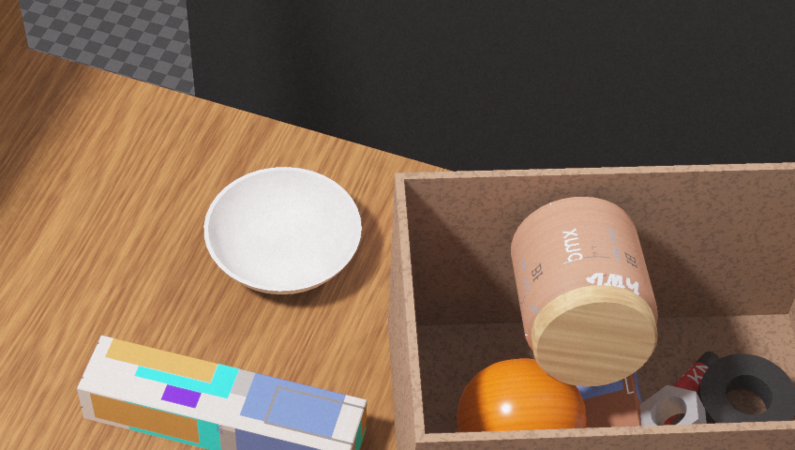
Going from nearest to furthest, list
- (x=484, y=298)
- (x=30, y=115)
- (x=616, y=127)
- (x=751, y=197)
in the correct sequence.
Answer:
(x=751, y=197), (x=484, y=298), (x=30, y=115), (x=616, y=127)

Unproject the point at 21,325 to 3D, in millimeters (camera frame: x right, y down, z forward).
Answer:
(-271, 72, 1171)

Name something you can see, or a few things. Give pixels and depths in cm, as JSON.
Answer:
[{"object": "box", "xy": [214, 402], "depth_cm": 109.0}]

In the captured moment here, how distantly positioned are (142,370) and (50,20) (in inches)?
56.01

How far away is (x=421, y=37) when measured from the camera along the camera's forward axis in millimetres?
1666

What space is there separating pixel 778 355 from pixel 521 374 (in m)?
0.243

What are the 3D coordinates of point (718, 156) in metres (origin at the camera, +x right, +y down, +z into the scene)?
(0.325, -0.070, 1.649)

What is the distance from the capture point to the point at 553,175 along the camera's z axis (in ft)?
3.453

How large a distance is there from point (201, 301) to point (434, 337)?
0.173 m

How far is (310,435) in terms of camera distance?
107.7 cm

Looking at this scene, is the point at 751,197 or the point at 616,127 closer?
the point at 751,197

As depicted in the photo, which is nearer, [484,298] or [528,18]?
[484,298]

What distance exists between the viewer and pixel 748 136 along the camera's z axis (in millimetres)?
1614

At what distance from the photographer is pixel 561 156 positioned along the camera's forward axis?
5.675 feet

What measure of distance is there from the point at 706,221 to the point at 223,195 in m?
0.356

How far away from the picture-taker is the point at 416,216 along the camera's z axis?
107.7 centimetres

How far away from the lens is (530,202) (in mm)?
1073

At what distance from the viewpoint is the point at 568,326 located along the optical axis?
0.998 m
